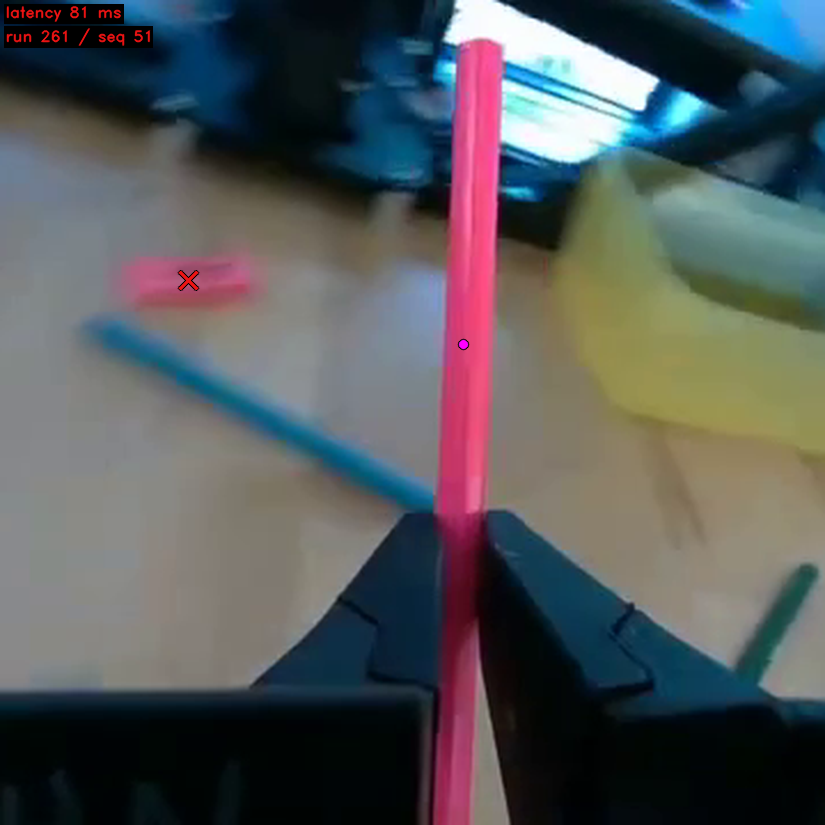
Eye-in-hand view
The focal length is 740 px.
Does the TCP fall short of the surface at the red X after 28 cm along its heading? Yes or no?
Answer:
No
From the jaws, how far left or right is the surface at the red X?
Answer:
Left 9.2 cm
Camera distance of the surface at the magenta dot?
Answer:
11.3 cm
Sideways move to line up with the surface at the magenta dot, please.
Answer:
Left 0.1 cm
